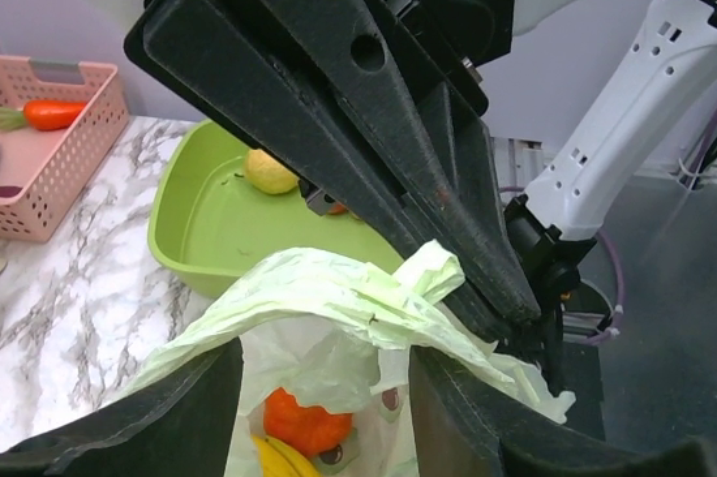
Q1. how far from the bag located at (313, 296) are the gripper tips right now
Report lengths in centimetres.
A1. 3.0

